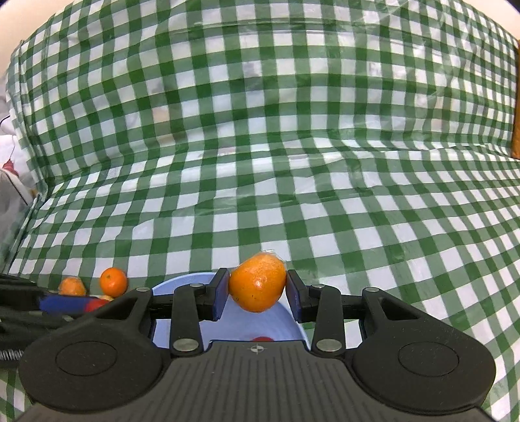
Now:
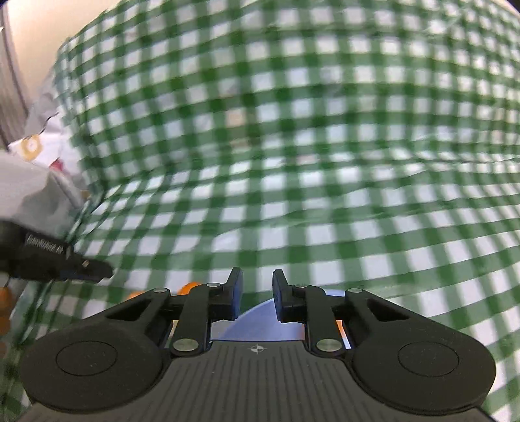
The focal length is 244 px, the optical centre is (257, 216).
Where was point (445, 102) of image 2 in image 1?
[376, 90]
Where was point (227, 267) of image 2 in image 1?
[143, 254]
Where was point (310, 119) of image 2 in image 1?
[231, 113]
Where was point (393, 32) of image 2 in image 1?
[319, 24]
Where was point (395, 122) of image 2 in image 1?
[318, 112]
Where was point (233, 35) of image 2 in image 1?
[161, 36]
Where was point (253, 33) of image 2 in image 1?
[180, 33]
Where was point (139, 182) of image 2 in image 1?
[79, 178]
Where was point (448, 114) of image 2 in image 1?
[379, 103]
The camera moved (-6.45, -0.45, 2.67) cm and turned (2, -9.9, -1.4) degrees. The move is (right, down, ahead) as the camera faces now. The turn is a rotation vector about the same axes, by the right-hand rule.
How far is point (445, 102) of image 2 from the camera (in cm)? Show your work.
Match in image 1: (376, 90)
Lens distortion: too large to triangulate
Estimated depth: about 32.9 cm
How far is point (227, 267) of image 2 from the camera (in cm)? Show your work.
Match in image 1: (143, 254)
Lens distortion: too large to triangulate
Estimated depth: about 29.1 cm
